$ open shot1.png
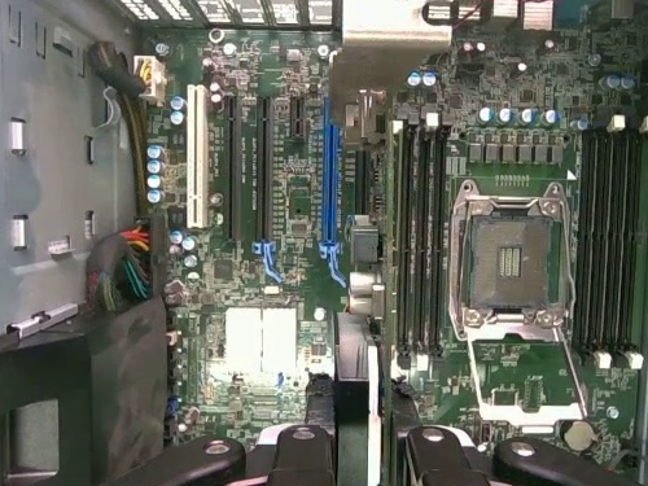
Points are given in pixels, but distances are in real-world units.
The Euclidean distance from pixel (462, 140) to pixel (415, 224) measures 6.1 cm.
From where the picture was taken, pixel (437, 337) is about 32.6 cm away.
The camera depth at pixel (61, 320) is 23.2 cm.
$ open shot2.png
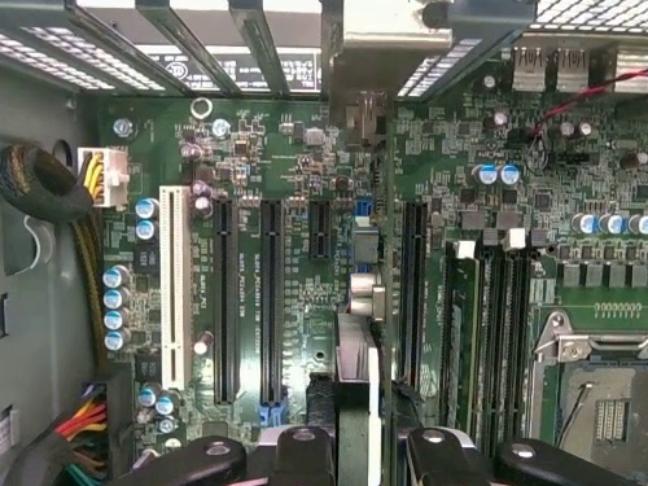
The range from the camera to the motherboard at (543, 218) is 22.4 cm.
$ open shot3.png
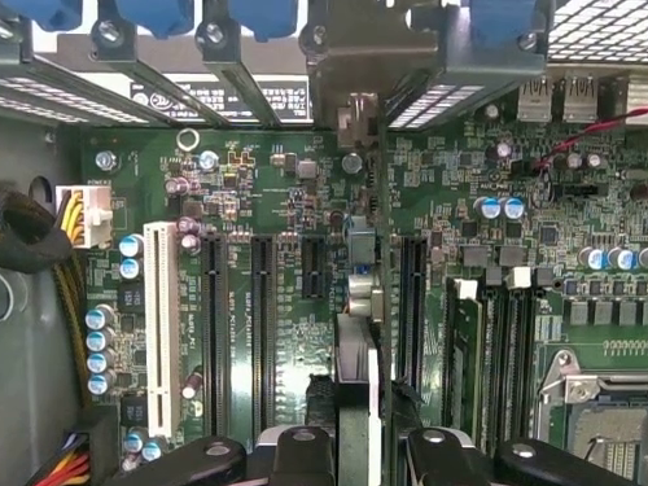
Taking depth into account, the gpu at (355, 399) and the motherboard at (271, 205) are 10.0 cm apart.
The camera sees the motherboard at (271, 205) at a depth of 21.0 cm.
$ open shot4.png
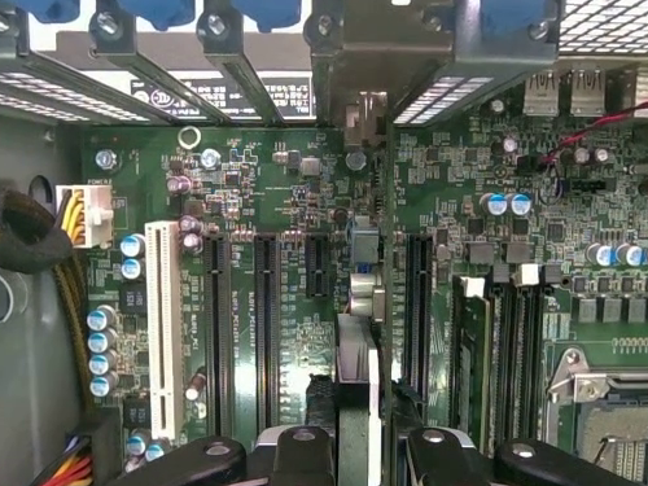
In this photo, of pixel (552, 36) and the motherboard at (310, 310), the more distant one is the motherboard at (310, 310).
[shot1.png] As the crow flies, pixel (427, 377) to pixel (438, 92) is 18.3 cm.
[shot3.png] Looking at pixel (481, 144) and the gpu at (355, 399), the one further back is pixel (481, 144).
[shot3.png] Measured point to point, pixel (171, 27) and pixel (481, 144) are 14.8 cm apart.
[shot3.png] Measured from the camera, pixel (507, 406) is 21.8 cm away.
